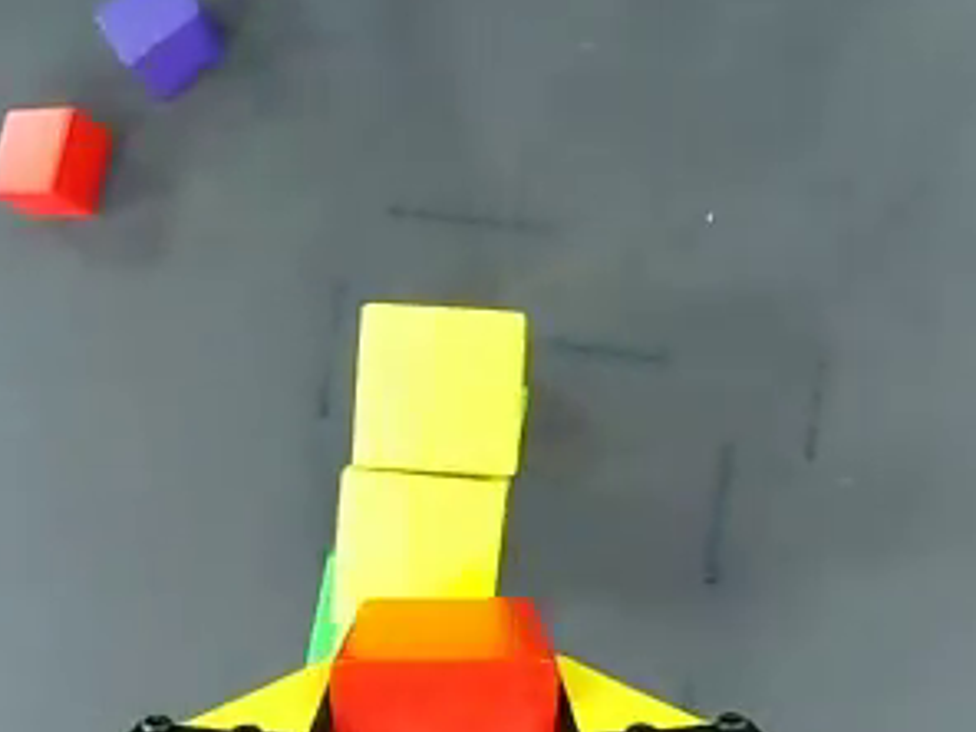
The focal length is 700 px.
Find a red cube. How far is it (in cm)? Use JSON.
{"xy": [47, 159], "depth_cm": 18.3}
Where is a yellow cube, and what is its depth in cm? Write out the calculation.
Pixel: (443, 370)
Edges: (359, 385), (523, 396)
Span in the image = √((523 − 359)² + (396 − 385)²) = 164 px
Actual span ≈ 3.0 cm
Distance = focal length × actual span ÷ span in the image = 700 × 3.0 ÷ 164 = 12.8 cm
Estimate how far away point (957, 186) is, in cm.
21.9
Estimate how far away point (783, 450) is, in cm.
21.9
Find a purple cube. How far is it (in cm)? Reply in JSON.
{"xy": [153, 24], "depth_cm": 18.4}
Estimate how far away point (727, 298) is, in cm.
21.8
